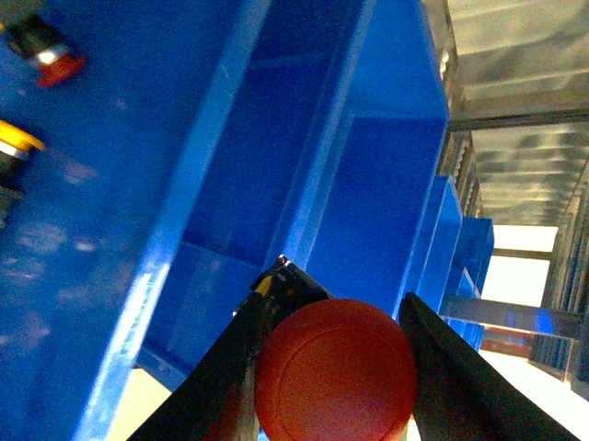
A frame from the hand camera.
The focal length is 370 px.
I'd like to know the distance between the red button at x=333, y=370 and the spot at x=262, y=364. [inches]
0.6 in
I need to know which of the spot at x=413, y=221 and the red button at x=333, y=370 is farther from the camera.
the spot at x=413, y=221
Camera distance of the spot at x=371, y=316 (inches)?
3.3 in
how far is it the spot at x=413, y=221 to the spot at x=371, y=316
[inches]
20.5 in
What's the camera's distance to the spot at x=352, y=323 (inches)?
3.2 in
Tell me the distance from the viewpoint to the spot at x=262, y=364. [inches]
2.9 in
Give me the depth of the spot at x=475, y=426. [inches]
2.4 in
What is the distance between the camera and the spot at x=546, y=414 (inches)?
2.4 in
